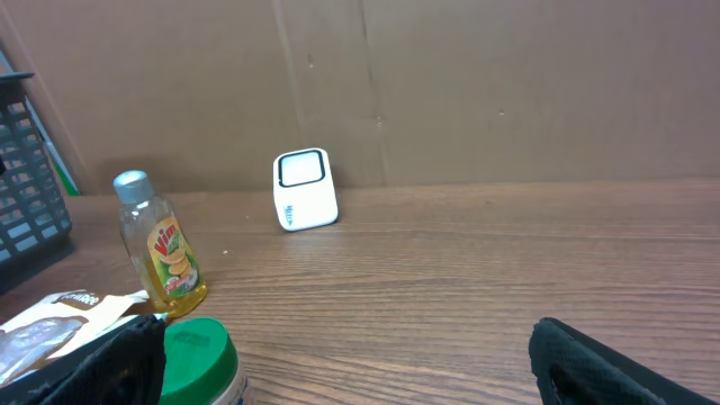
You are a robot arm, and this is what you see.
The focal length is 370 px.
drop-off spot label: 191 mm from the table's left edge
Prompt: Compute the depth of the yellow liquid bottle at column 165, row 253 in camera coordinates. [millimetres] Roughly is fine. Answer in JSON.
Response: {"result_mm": 384}

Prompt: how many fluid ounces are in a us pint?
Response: there are 16 us fluid ounces in a us pint.

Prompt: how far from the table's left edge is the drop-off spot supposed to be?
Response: the drop-off spot should be 191 mm from the table's left edge.

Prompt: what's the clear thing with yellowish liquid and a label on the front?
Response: it's a bottle of vim cleaning liquid.

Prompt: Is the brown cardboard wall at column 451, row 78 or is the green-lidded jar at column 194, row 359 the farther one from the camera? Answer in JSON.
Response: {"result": "brown cardboard wall"}

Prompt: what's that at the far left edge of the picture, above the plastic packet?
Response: a dark plastic basket

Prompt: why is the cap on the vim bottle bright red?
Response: it isn't red, the cap on the vim bottle is a grayish blue.

